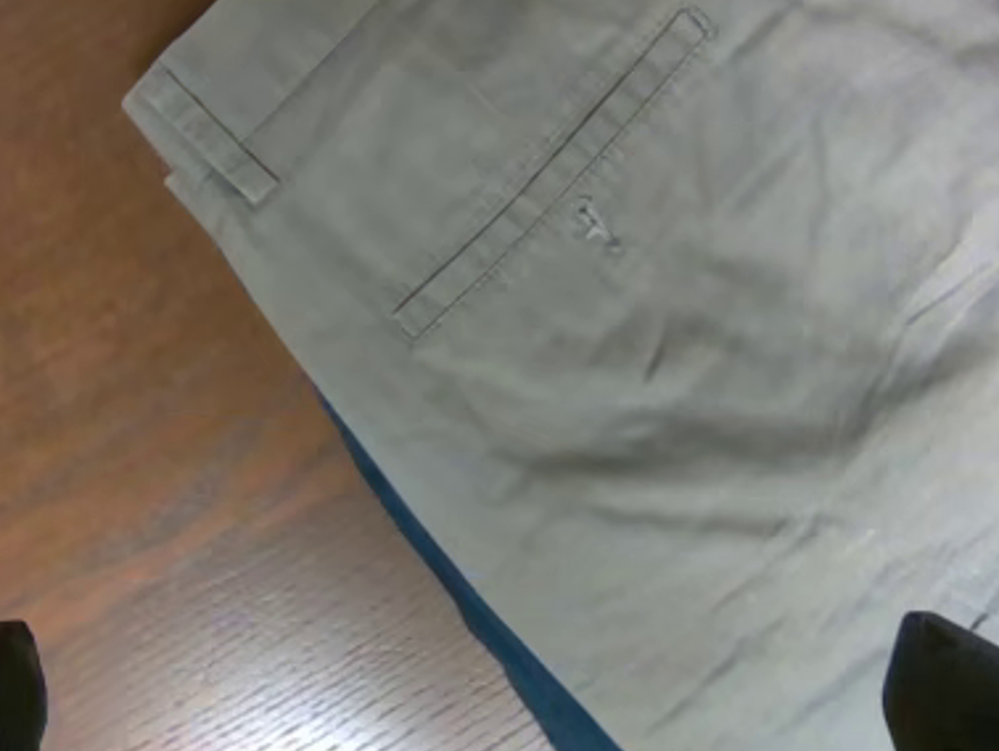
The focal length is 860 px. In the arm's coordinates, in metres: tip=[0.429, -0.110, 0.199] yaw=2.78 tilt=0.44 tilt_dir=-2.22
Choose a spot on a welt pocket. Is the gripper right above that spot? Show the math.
Welt pocket: at (585, 141)
Going straight down, the gripper lands at: (385, 478)
Gap right in the picture: about 0.062 m
Gap up in the picture: about 0.108 m
Picture right, in the arm's axes = (cos(yaw), sin(yaw)) = (cos(2.78), sin(2.78)) = (-0.935, 0.354)
Picture up, in the arm's axes = (-sin(yaw), cos(yaw)) = (-0.354, -0.935)
Move = gap right * picture right + gap up * picture up = 0.062 * (-0.935, 0.354) + 0.108 * (-0.354, -0.935) = (-0.096, -0.079) m
New position = tip + move = (0.429, -0.110) + (-0.096, -0.079) = (0.333, -0.189) m
Distance to move = sqrt((-0.096)^2 + (-0.079)^2) = 0.124 m
Lined up (within 0.02 m)? 0.124 >= 0.02, so no
